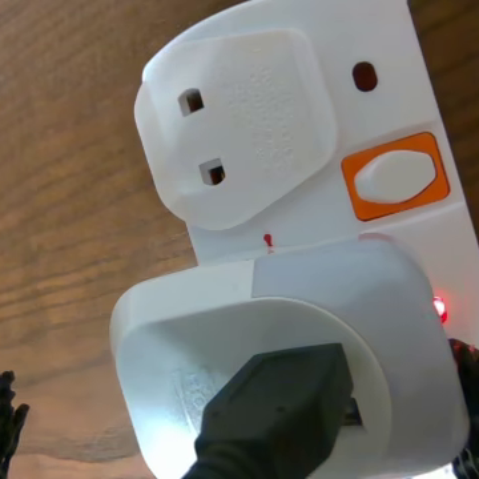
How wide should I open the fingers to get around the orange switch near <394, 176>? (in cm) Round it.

roughly 2 cm

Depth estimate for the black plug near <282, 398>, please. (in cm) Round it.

roughly 6 cm

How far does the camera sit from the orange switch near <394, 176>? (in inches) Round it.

roughly 4 in

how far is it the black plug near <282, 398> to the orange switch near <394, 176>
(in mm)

roughly 63 mm

